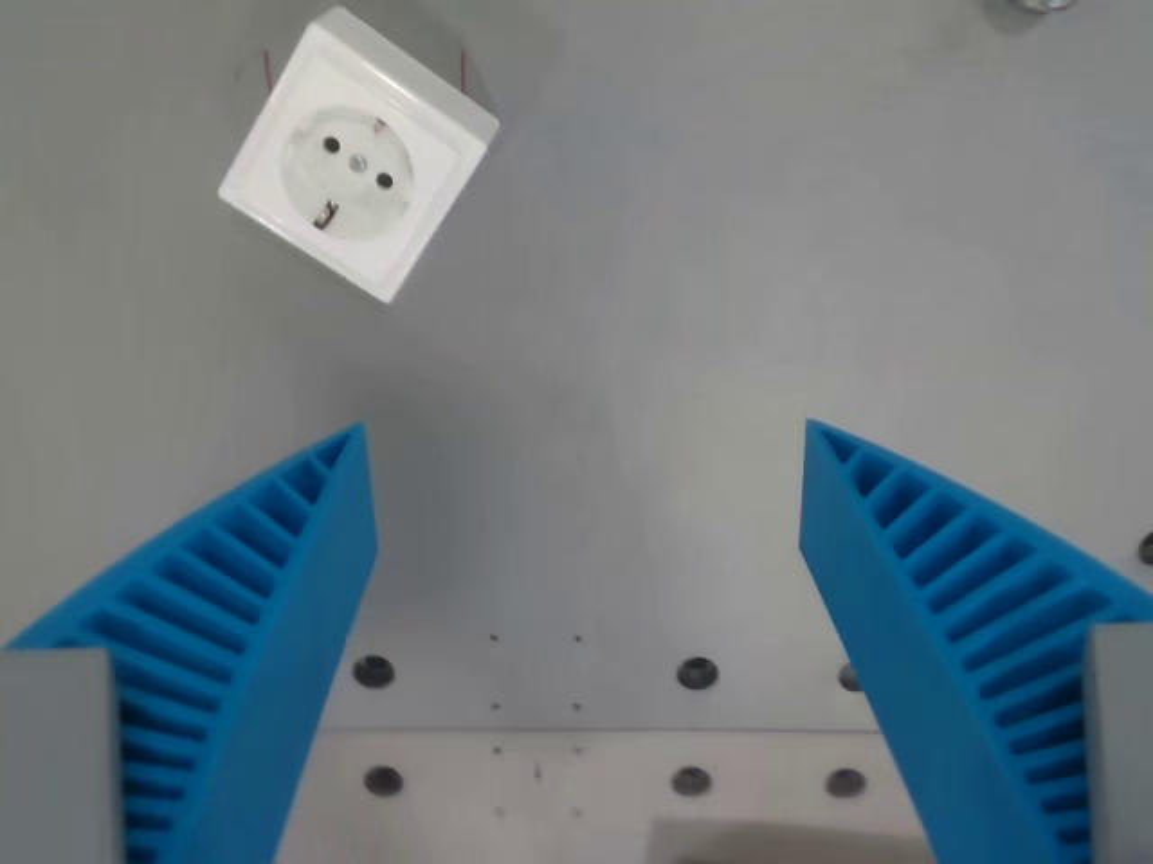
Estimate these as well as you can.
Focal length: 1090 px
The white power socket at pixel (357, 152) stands 5.1 centimeters high.
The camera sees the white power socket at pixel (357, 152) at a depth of 34.6 centimeters.
